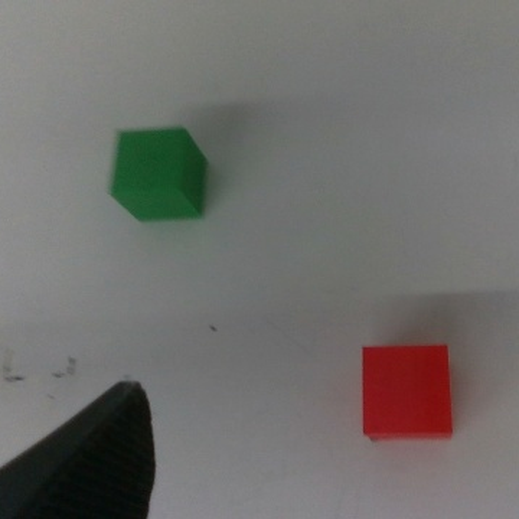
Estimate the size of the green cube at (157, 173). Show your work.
Real span ≈ 6.3 cm
Edge pixels: (114, 173), (203, 173)
Apparent span = 203 − 114 = 89 px
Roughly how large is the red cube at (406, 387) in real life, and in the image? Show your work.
Real span ≈ 5.0 cm
Edge pixels: (406, 347), (408, 438)
Apparent span = √((408 − 406)² + (438 − 347)²) = 91 px
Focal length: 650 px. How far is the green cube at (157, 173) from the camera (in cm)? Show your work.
Depth = focal length × real span / apparent span = 650 × 6.3 / 89 = 46.0 cm
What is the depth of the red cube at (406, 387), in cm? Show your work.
Depth = focal length × real span / apparent span = 650 × 5.0 / 91 = 35.7 cm
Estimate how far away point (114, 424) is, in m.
0.099
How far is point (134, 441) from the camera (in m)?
0.107
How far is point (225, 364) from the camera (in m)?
0.443
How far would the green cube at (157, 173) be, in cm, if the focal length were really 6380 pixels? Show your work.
Depth = focal length × real span / apparent span = 6380 × 6.3 / 89 = 451.6 cm
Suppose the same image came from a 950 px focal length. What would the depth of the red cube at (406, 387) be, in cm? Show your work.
Depth = focal length × real span / apparent span = 950 × 5.0 / 91 = 52.2 cm
